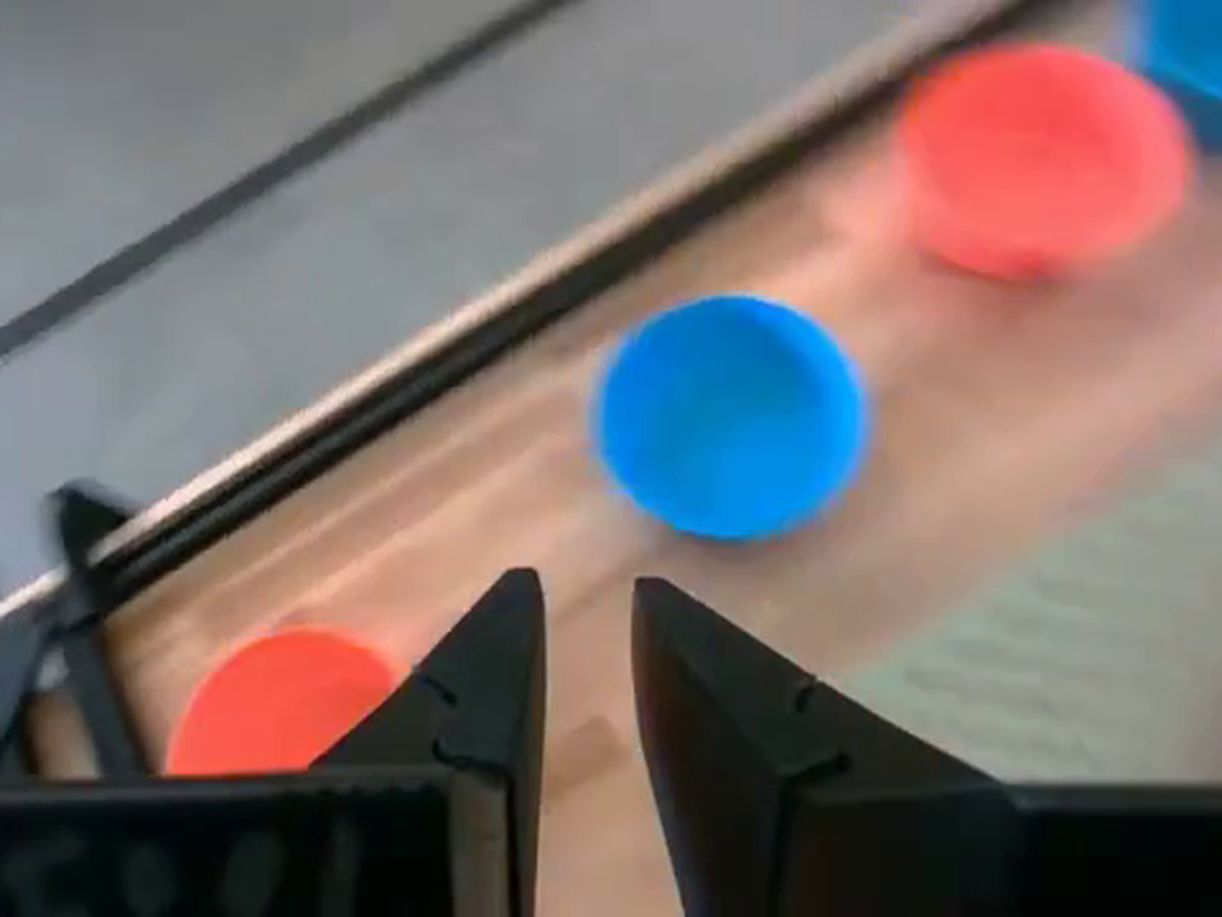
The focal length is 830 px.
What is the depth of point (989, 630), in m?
0.240
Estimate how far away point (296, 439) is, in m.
0.454
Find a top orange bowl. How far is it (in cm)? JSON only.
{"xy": [1039, 138], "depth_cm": 43.2}
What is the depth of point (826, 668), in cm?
37.1
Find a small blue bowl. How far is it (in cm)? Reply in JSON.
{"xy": [729, 398], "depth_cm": 42.1}
